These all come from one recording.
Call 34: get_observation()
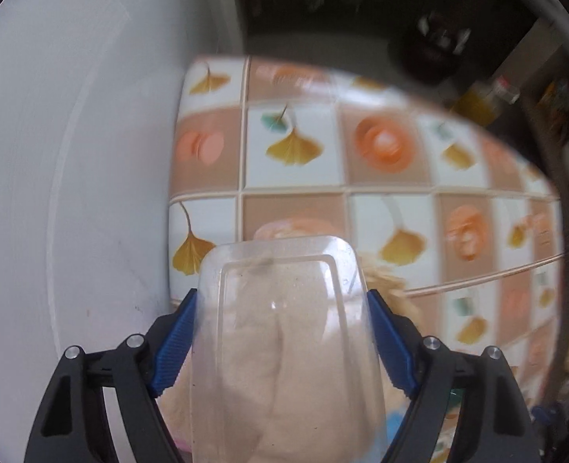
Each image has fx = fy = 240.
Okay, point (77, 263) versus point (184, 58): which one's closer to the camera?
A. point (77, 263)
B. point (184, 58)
A
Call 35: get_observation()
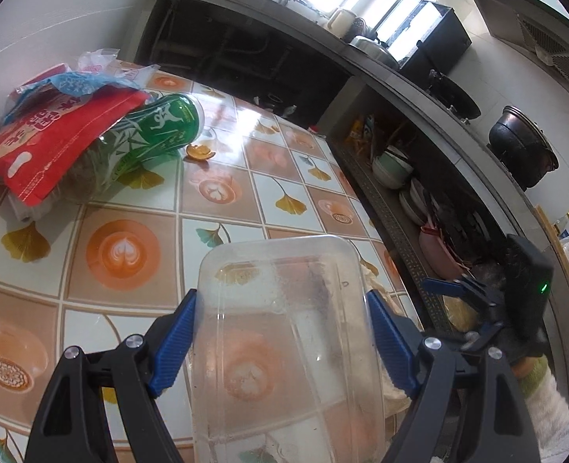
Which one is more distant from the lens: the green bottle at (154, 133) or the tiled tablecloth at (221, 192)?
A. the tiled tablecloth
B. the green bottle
A
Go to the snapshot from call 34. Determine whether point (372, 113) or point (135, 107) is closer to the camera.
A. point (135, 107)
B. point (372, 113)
A
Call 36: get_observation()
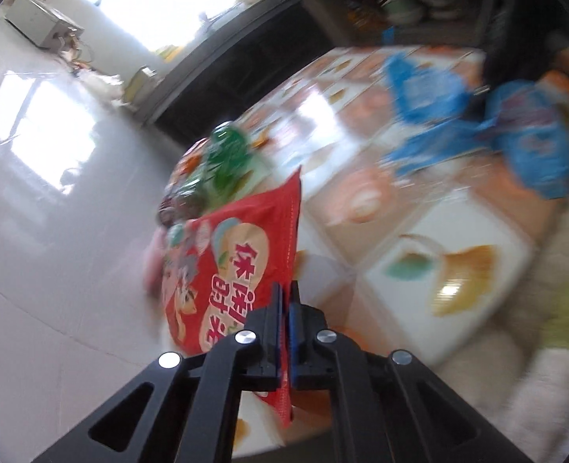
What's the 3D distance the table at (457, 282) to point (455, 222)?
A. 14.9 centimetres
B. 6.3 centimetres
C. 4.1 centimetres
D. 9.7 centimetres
C
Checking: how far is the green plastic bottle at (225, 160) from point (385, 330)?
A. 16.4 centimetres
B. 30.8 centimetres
B
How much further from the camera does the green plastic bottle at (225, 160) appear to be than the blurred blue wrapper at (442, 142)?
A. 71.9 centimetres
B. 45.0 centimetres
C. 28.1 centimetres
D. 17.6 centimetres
D
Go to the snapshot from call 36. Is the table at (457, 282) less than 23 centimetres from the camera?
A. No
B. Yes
B
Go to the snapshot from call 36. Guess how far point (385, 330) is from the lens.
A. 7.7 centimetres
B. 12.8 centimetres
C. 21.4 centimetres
B
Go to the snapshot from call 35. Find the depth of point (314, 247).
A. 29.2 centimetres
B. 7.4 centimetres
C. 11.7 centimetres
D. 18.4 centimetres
C
